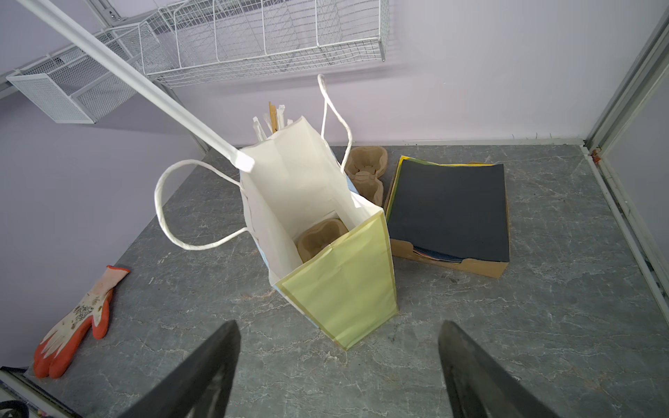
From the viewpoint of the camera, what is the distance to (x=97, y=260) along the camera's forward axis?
26.16 inches

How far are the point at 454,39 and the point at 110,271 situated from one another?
3.180 ft

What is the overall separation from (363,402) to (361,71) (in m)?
0.631

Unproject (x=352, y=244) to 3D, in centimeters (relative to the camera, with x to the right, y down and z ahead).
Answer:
(1.3, 3.6, 21.1)

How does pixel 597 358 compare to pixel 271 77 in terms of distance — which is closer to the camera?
pixel 597 358

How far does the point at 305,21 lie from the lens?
53.4 centimetres

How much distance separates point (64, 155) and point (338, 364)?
80.6 centimetres

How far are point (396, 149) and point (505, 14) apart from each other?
1.073 ft

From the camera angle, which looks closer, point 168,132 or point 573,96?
point 573,96

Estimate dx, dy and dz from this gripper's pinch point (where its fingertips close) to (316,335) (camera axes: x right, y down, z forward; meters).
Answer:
(-0.036, 0.171, 0.317)

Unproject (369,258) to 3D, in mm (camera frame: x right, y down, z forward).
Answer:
(33, 55, 241)

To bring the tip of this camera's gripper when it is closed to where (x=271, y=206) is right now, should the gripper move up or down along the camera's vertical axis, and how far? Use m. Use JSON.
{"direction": "up", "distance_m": 0.043}

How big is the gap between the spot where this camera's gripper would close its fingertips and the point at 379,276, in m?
0.191

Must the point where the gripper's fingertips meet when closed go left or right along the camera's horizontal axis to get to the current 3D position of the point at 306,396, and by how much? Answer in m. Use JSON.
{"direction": "left", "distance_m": 0.048}

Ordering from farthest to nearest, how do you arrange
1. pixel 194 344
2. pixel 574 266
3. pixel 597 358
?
pixel 194 344, pixel 574 266, pixel 597 358

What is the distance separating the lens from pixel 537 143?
573mm

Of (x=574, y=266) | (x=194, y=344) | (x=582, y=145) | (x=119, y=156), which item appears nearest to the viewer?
(x=574, y=266)

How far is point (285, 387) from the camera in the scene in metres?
0.376

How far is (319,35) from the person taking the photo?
54.8 cm

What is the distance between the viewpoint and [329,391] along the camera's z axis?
0.360 meters

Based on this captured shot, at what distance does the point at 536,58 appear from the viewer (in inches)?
18.78

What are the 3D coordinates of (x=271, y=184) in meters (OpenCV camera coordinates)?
(-0.108, -0.026, 0.381)

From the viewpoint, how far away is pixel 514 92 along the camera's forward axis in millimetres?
531

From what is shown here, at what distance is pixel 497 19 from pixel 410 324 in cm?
55.2

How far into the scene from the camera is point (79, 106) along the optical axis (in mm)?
485

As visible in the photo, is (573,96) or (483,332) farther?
(573,96)

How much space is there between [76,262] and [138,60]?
1.710ft
